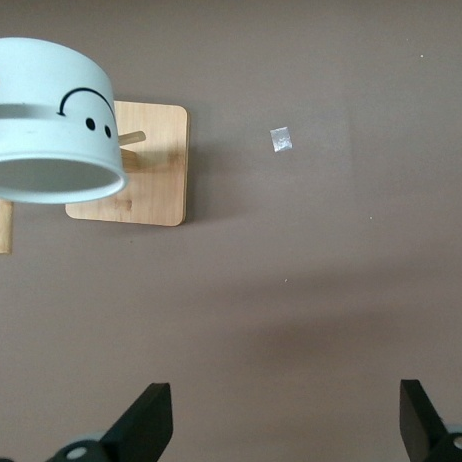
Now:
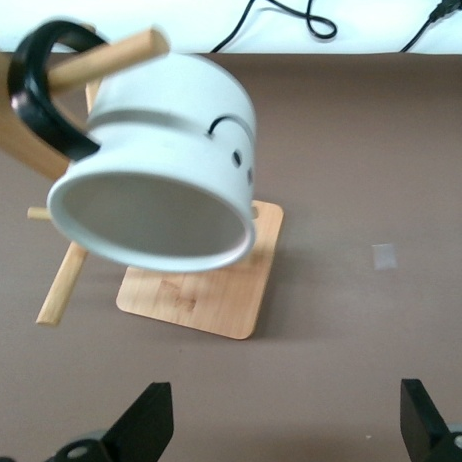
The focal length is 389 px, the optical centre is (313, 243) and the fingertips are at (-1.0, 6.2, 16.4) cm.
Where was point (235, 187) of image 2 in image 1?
[95, 147]
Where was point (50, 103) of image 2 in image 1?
out of view
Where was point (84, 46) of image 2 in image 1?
out of view
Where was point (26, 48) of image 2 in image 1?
out of view
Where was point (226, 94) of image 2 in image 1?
[66, 71]
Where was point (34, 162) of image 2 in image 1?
out of view
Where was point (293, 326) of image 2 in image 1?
[215, 209]
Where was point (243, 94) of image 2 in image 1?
[83, 60]
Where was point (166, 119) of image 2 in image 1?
[23, 109]
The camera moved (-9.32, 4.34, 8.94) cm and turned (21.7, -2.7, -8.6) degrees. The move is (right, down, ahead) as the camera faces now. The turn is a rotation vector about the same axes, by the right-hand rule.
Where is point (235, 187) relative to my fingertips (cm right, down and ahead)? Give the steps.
In image 1: (95, 147)
Lens distortion: small
Without the rotation = (95, 147) rotated by (-21.7, 2.7, 8.6) degrees = (130, 268)
Disparity in x = 130 - 235 = -105 px
Pixels from centre = 130 - 313 = -183 px
Depth = (focal length × move right - pixels from centre × move ahead) / disparity = (389 × (-9.32) - (-183) × 8.94) / (-105) = (-3625.48 - (-1636.02)) / (-105) = -1989.46 / (-105) = 18.9 cm
Right of the camera = (x - centre x) × depth / focal length = (235 - 313) × 18.9 / 389 = -3.8 cm
Down from the camera = (y - centre y) × depth / focal length = (187 - 243) × 18.9 / 389 = -2.7 cm
Offset = (right, down, depth) - fingertips = (-3.8, -2.7, 18.9) - (-1.0, 6.2, 16.4) = (-2.8, -8.9, 2.5) cm
Would the fingertips close on that exact spot? no
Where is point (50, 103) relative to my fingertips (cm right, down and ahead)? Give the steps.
In image 1: out of view, so can't triangulate
Depth ≈ 14.8 cm
Right of the camera = (x - centre x) × depth / focal length = (50 - 313) × 14.8 / 389 = -10.0 cm
Down from the camera = (y - centre y) × depth / focal length = (103 - 243) × 14.8 / 389 = -5.3 cm
Offset = (right, down, depth) - fingertips = (-10.0, -5.3, 14.8) - (-1.0, 6.2, 16.4) = (-9.0, -11.5, -1.6) cm
Would the fingertips close on that exact spot? no
